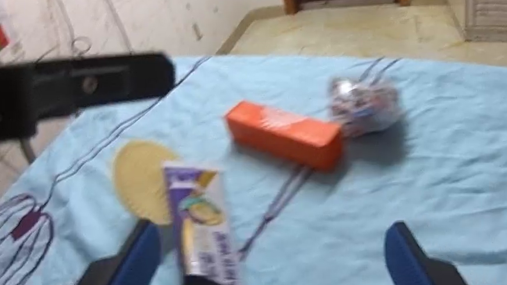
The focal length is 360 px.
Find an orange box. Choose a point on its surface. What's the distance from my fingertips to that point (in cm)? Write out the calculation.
Where the fingertips would meet: at (274, 237), depth ≈ 12.9 cm
Orange box: at (306, 141), depth ≈ 23.2 cm
Ahead = object depth - fingertip depth = 23.2 - 12.9 = 10.3 cm
Right of the fingertips ≈ 2.1 cm
Down from the fingertips ≈ -3.5 cm
Distance = √(ahead² + right² + down²) = √(10.3² + 2.1² + (-3.5)²) = 11.1 cm
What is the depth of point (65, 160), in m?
0.328
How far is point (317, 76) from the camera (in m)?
0.333
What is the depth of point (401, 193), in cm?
20.8
